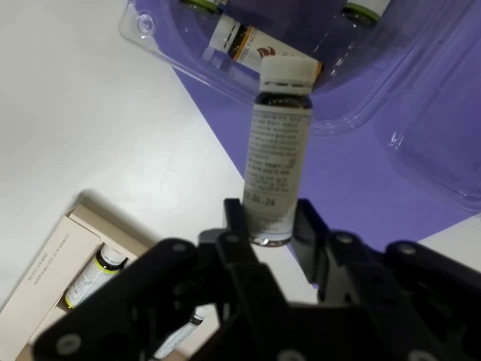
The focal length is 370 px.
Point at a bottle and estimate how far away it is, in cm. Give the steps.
Position in the image: (277, 145)
Edges: (265, 246), (288, 56)
Span in pixels = sqrt((288 - 265)^2 + (246 - 56)^2) = 191 px
Physical span ≈ 7.8 cm
Depth = focal length * physical span / span in pixels = 370 * 7.8 / 191 = 15.1 cm
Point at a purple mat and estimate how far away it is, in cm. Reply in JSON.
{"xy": [340, 185], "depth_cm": 30.1}
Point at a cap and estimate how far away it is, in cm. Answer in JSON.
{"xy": [287, 73], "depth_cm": 14.3}
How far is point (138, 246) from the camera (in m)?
0.320
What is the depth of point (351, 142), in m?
0.287
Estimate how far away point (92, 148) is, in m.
0.298
